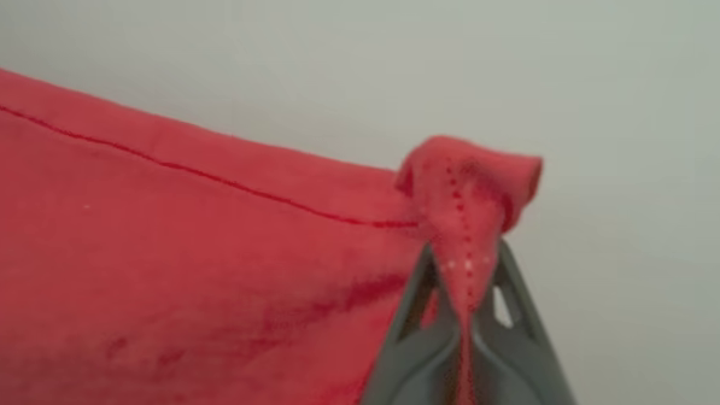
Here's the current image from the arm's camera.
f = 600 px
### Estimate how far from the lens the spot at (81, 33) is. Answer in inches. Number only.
11.7

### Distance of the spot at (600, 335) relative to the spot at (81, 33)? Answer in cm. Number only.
28.1

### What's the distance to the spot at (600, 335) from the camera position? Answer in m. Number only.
0.266

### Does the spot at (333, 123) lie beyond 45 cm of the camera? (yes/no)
No

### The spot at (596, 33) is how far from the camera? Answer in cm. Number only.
26.9

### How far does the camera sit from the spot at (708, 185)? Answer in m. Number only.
0.252

